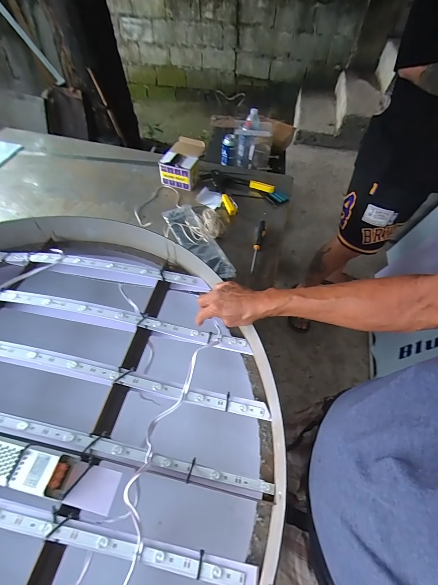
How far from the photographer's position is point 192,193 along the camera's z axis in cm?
98.2

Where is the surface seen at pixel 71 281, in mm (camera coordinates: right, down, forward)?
(-339, -25, 658)

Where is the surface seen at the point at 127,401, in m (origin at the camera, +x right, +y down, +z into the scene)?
(-0.164, 0.195, 0.512)

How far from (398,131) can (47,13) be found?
1.715m

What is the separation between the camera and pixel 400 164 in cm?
102.4

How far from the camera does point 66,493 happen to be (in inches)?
15.84

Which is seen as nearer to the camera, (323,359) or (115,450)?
(115,450)

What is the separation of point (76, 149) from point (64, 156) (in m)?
0.058

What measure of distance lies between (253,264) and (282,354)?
0.804 m

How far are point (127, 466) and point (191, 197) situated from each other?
2.610ft

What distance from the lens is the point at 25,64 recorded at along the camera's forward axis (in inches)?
76.03

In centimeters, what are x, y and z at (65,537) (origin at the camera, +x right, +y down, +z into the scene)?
(-20.2, 32.2, 37.5)

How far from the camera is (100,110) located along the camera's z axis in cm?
166.1

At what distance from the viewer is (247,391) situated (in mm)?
601

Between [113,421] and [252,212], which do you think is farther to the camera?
[252,212]

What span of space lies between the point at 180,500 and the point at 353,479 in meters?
0.338

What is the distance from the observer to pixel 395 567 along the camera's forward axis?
0.820ft

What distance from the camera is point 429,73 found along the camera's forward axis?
758mm

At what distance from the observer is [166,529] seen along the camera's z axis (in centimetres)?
47.2

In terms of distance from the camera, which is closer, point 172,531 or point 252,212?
point 172,531

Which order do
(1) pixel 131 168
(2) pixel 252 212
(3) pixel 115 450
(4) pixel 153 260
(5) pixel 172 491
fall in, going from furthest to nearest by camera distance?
(1) pixel 131 168 → (2) pixel 252 212 → (4) pixel 153 260 → (5) pixel 172 491 → (3) pixel 115 450

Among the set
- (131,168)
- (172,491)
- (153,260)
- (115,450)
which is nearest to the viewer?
(115,450)

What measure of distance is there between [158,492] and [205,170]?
0.997 m
